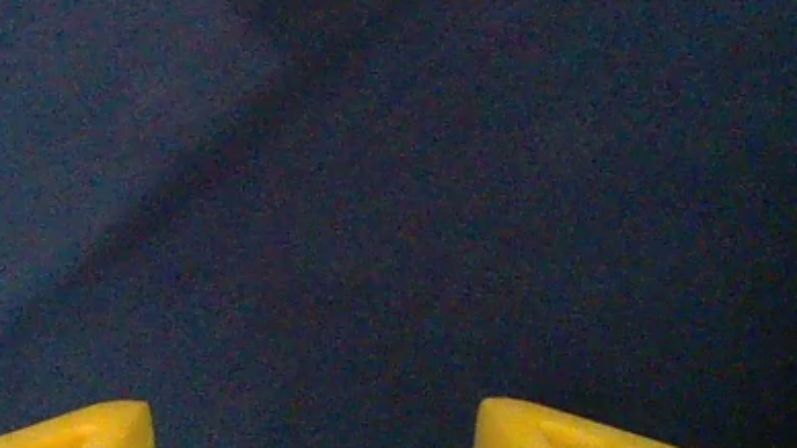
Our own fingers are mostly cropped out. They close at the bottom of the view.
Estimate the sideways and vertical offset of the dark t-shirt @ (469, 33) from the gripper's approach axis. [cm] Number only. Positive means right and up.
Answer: 2.1, 3.7
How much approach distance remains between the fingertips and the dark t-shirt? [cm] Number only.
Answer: 3.4
